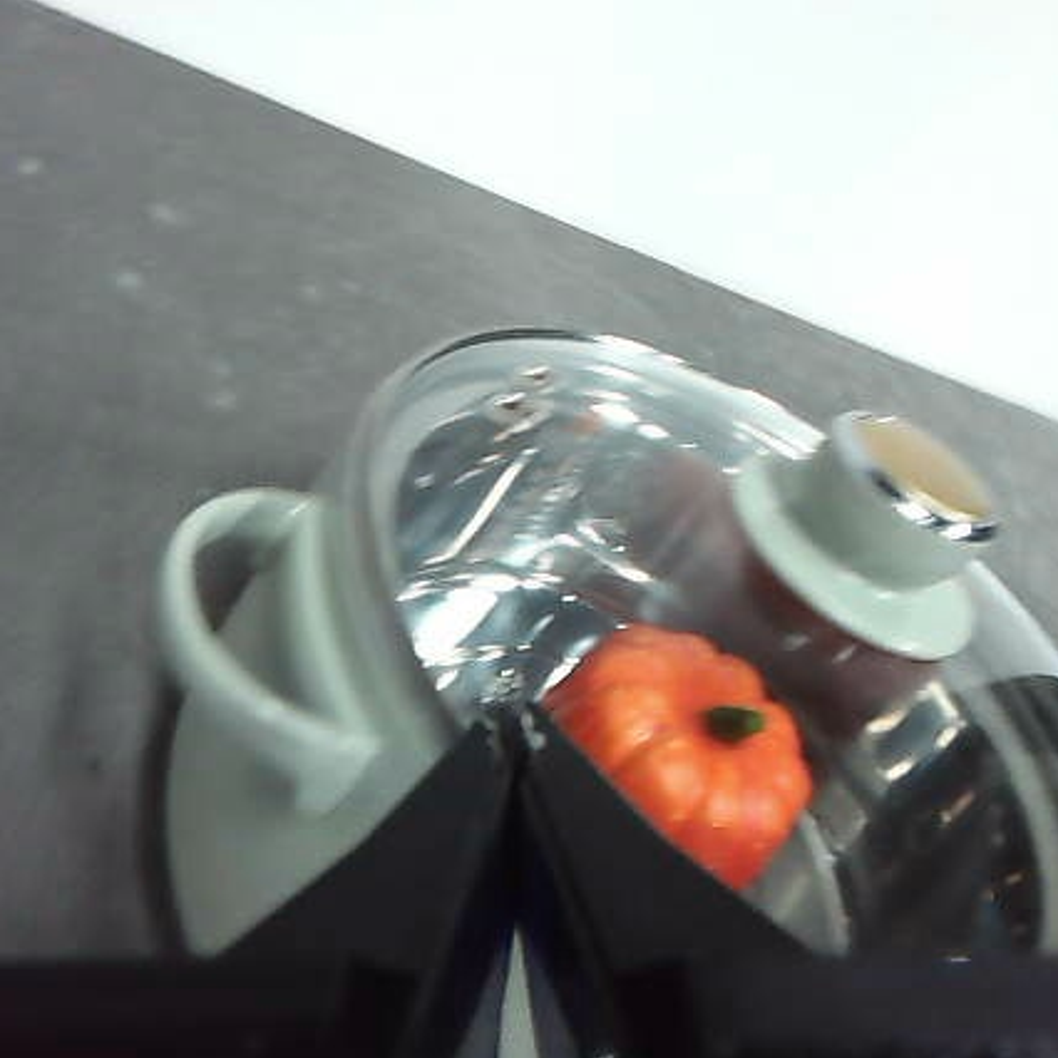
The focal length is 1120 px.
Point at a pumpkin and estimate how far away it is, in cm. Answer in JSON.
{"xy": [691, 746], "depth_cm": 30.6}
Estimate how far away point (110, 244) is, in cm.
53.5
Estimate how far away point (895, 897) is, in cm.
36.3
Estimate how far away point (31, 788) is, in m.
0.319
